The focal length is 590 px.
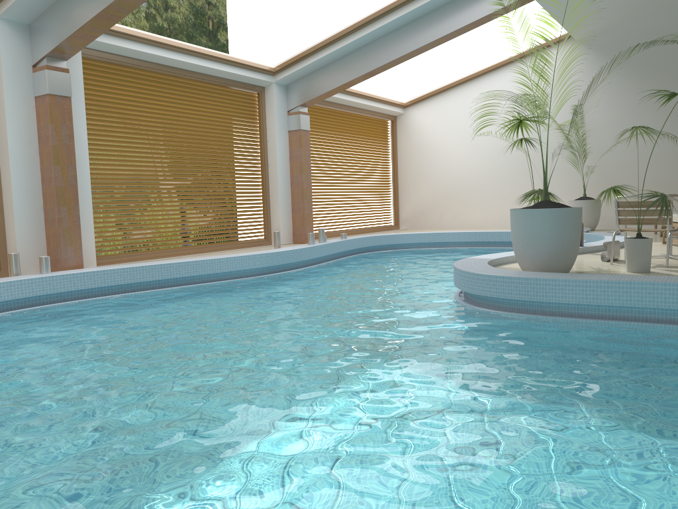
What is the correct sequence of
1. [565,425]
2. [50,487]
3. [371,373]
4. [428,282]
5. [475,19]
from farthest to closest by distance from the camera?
1. [475,19]
2. [428,282]
3. [371,373]
4. [565,425]
5. [50,487]

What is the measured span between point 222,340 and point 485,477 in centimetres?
278

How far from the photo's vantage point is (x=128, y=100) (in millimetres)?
8888

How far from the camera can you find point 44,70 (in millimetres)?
7039

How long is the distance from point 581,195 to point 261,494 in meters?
12.7

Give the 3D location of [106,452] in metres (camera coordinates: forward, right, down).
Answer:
(2.50, -0.99, 0.84)

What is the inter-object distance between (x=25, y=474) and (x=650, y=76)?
13.4m

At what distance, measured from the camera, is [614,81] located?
1266 cm

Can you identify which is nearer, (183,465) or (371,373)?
(183,465)

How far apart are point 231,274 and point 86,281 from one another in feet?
6.66

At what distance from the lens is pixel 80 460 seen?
243 centimetres

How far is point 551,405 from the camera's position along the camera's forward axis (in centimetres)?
287

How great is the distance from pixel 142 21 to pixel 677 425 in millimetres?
20186

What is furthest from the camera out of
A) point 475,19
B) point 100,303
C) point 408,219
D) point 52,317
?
point 408,219

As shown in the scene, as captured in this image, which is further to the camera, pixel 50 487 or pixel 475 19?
pixel 475 19

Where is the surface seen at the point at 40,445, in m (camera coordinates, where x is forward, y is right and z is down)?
(2.60, -1.32, 0.84)

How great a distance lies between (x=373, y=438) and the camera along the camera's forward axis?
8.34ft

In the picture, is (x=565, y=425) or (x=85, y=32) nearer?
(x=565, y=425)

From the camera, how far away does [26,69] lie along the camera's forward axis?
23.4 feet

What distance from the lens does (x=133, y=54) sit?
28.0 feet

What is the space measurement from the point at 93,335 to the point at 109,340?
31 centimetres

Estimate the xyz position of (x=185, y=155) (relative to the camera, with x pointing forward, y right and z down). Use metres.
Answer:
(9.86, -2.57, -1.66)

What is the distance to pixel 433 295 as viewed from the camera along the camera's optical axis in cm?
626
